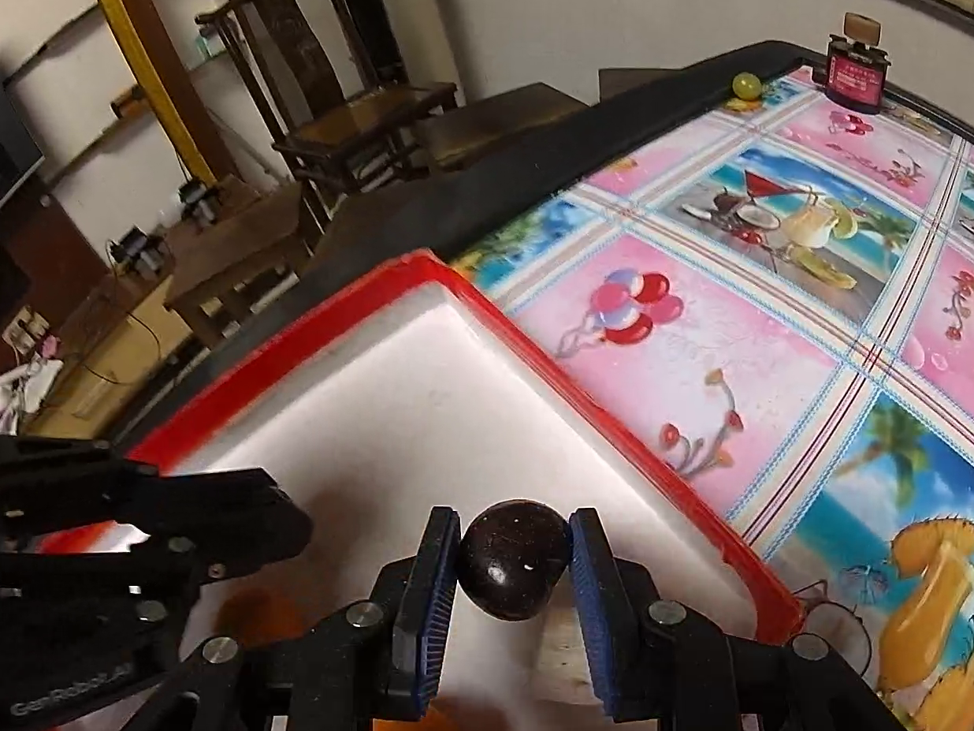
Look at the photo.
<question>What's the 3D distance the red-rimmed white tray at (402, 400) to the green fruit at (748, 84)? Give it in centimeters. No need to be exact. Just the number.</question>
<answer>36</answer>
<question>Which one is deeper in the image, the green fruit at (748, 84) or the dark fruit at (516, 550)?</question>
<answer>green fruit</answer>
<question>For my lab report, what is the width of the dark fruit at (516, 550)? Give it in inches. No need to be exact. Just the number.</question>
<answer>1</answer>
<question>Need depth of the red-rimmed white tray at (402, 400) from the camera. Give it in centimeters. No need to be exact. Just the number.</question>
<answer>20</answer>
